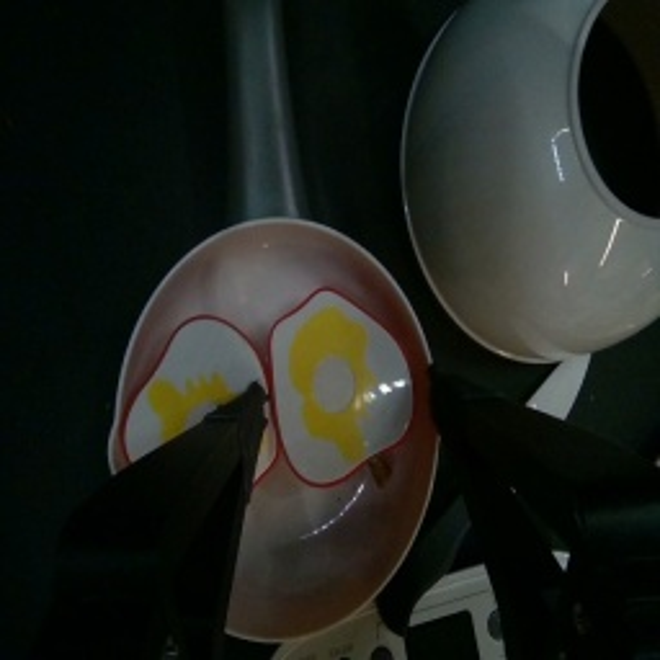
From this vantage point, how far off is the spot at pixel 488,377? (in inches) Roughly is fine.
Looks like 7 in.
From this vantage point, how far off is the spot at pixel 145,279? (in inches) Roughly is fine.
Looks like 7 in.
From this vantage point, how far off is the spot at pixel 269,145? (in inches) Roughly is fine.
Looks like 6 in.
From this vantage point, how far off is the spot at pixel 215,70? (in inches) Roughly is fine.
Looks like 7 in.
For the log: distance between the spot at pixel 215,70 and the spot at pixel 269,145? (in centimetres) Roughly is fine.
Roughly 3 cm.
